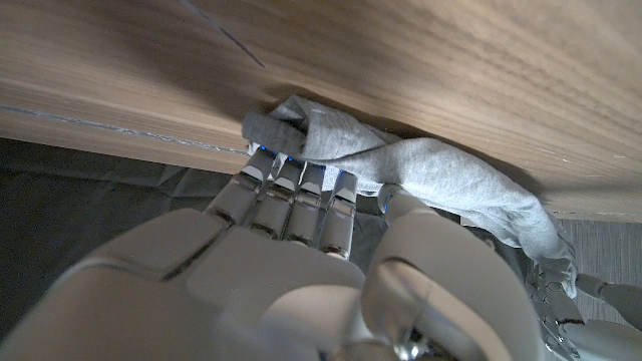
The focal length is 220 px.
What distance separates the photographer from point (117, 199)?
1.441 feet

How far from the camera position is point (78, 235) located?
411 millimetres

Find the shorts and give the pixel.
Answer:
[331, 135]

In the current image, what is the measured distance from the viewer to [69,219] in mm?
410

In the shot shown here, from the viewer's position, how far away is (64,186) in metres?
0.41

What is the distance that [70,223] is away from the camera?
16.11 inches
